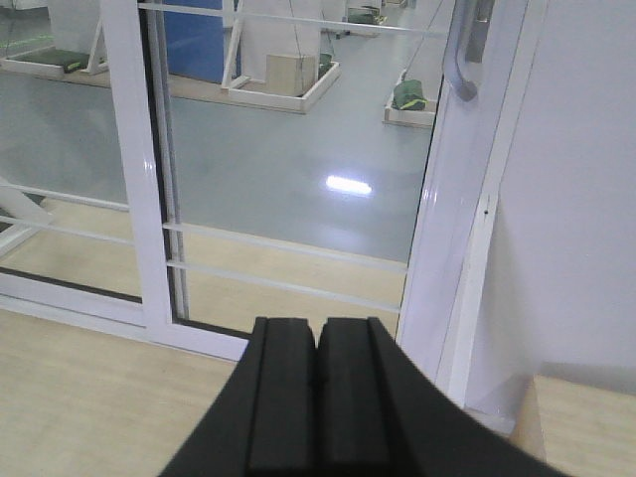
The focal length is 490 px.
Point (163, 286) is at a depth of 123.4 cm.
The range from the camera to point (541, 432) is 92.5 cm.
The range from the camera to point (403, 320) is 110.3 cm.
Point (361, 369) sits 9.9 cm from the camera.
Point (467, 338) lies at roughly 90.4 cm from the camera.
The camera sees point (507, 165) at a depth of 89.5 cm.
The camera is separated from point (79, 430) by 109.9 cm.
